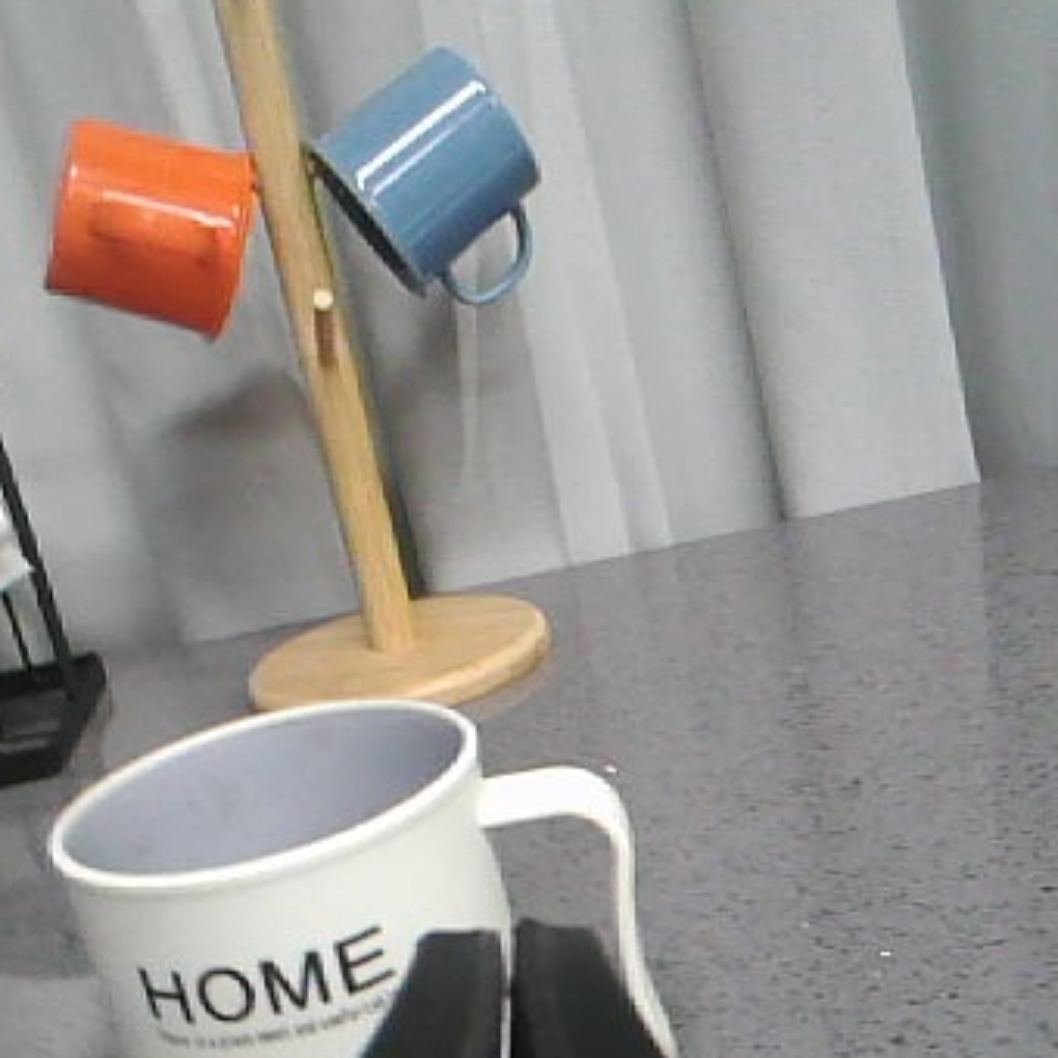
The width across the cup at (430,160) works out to 71 mm.
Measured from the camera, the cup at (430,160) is 574 mm away.
